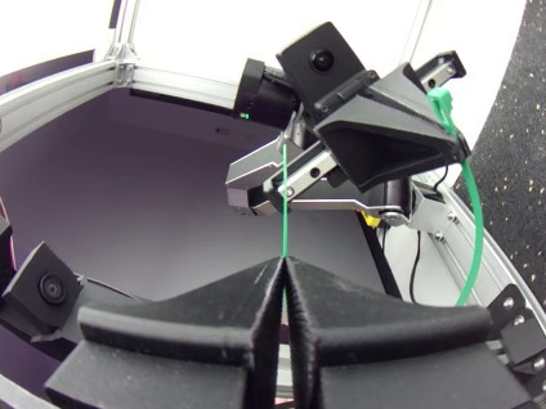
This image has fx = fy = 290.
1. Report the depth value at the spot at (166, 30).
Its depth is about 0.636 m.
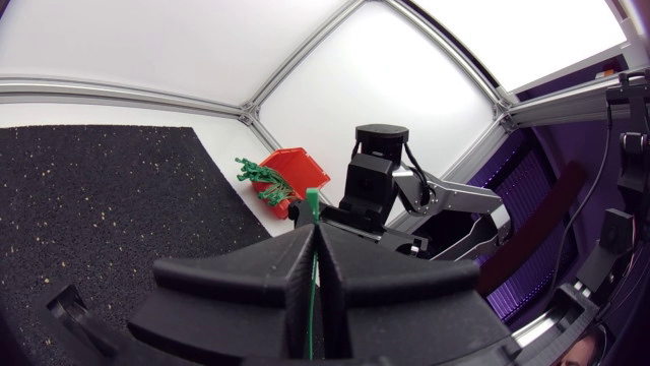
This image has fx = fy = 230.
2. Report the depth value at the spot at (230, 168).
Its depth is about 0.583 m.
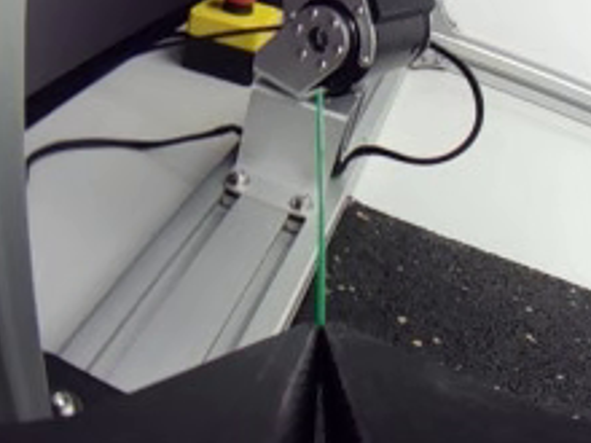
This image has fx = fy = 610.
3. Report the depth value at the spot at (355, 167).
Its depth is about 0.423 m.
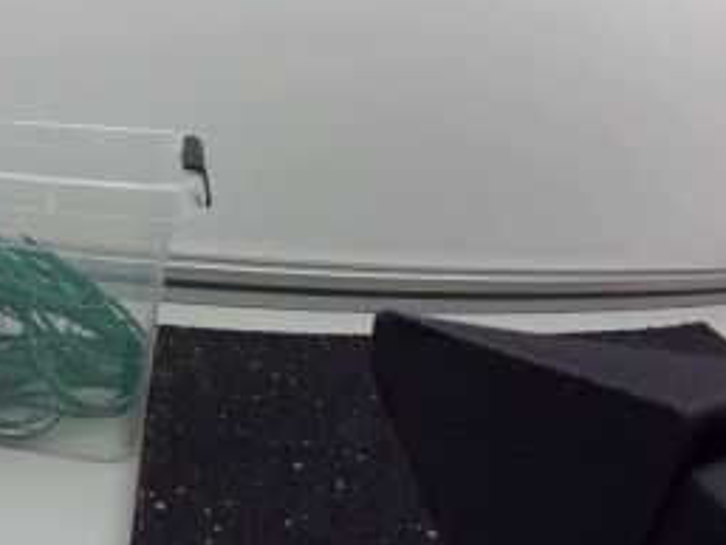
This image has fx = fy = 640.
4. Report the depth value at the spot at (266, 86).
Its depth is about 0.595 m.
